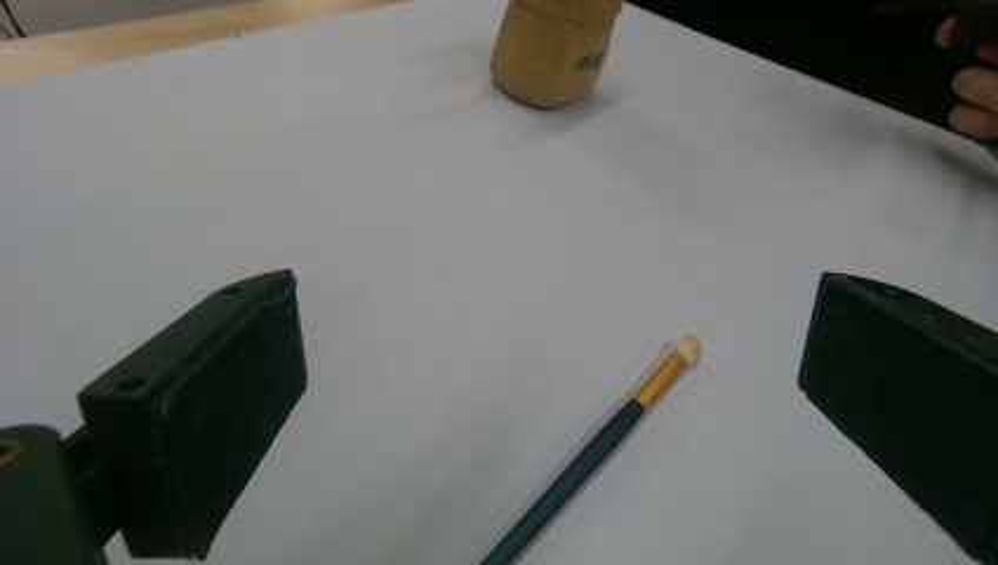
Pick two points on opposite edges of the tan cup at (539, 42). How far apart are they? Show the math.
Real size ≈ 7.3 cm
Edges: (499, 31), (603, 61)
Size in the image = √((603 − 499)² + (61 − 31)²) = 108 px
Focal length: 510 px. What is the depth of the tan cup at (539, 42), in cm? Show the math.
Distance = focal length × real size ÷ size in the image = 510 × 7.3 ÷ 108 = 34.5 cm
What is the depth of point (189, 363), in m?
0.064
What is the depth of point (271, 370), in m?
0.081
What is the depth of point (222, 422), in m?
0.069
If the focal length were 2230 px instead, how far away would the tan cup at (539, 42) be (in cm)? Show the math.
Distance = focal length × real size ÷ size in the image = 2230 × 7.3 ÷ 108 = 150.7 cm
